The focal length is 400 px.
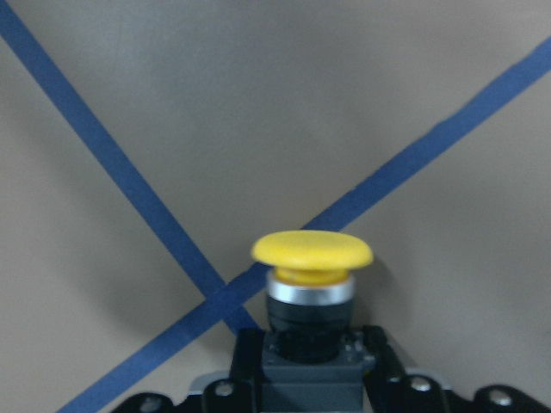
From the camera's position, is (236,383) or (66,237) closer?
(236,383)

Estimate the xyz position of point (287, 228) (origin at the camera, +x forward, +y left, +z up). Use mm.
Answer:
(154, -4, -8)

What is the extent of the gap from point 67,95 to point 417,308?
15.8 cm

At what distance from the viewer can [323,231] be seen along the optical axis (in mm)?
153

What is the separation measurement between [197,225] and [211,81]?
56mm

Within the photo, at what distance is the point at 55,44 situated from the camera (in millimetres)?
154

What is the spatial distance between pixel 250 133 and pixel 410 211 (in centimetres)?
6.7

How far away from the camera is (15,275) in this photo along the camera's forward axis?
0.524ft

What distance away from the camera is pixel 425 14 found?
5.81 inches

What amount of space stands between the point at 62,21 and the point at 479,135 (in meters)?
0.165

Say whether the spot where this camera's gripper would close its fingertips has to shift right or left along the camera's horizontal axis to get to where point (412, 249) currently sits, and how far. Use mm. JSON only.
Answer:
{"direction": "right", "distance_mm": 39}

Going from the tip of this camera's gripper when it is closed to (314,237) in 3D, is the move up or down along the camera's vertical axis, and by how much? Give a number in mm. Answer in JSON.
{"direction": "up", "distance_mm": 47}

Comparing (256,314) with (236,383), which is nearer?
(236,383)

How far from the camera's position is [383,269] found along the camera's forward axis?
0.153 m

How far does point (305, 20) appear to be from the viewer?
0.150 metres

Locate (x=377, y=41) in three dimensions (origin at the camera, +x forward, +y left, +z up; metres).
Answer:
(0.149, -0.037, 0.062)

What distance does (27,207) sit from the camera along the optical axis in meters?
0.158

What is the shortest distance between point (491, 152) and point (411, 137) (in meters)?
0.030

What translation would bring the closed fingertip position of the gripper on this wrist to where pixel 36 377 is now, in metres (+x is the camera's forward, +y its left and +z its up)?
(0.002, 0.111, -0.012)

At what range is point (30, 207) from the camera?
158mm

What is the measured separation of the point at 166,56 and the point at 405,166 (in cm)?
10.0

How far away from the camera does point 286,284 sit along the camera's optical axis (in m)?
0.125

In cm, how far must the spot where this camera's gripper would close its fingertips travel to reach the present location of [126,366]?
7.3

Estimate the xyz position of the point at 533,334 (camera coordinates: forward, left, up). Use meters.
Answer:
(0.153, -0.098, -0.049)

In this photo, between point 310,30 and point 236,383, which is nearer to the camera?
point 236,383
